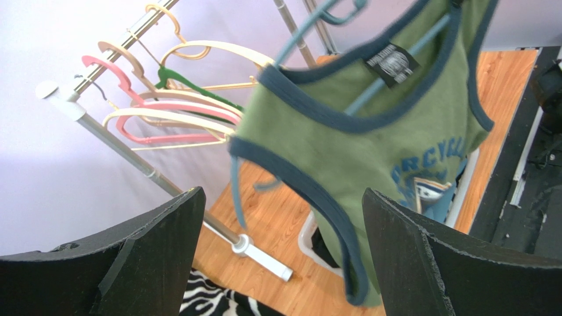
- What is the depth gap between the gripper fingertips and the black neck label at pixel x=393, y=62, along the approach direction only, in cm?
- 16.6 centimetres
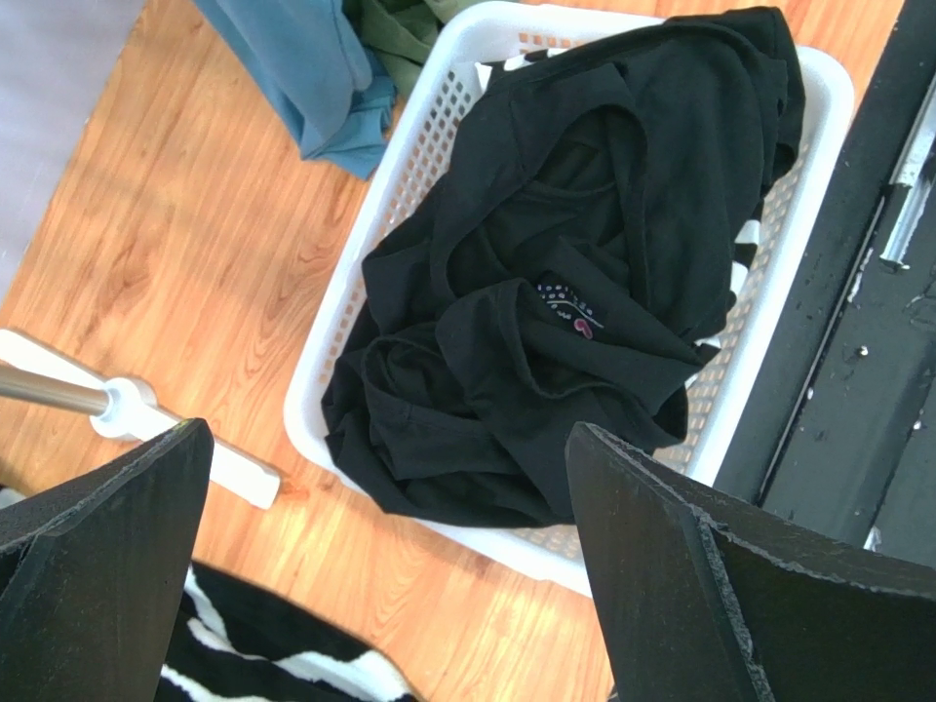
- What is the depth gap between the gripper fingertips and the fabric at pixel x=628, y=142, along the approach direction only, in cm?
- 21.5 centimetres
